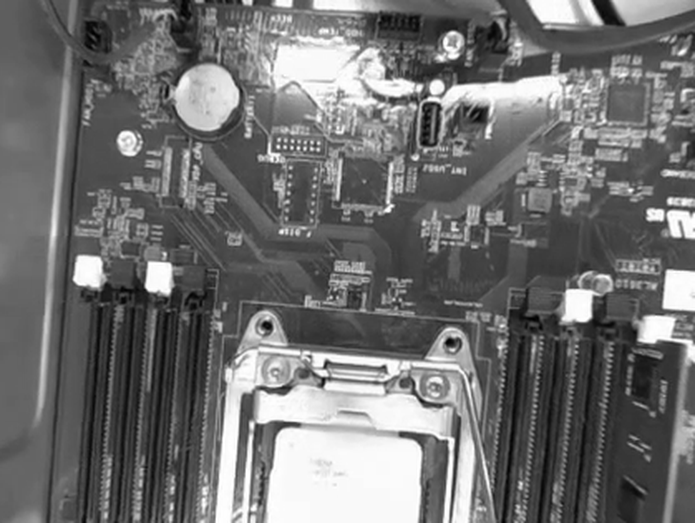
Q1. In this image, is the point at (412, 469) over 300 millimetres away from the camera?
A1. Nope

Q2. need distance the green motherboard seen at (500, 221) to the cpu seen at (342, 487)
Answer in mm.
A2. 90 millimetres

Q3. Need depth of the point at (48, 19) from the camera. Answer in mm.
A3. 167 millimetres

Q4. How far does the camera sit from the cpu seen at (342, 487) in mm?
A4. 188 millimetres

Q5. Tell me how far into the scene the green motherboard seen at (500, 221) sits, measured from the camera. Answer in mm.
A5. 200 millimetres

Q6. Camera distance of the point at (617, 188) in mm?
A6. 201 millimetres

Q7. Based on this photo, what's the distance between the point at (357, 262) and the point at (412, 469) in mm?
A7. 62 millimetres

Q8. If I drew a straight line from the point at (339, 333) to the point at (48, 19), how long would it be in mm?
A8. 117 millimetres

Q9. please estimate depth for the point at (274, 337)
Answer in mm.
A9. 196 millimetres

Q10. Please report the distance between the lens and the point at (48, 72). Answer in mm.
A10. 180 millimetres

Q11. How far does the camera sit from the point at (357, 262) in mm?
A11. 199 millimetres

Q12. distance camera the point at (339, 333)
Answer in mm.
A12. 198 millimetres

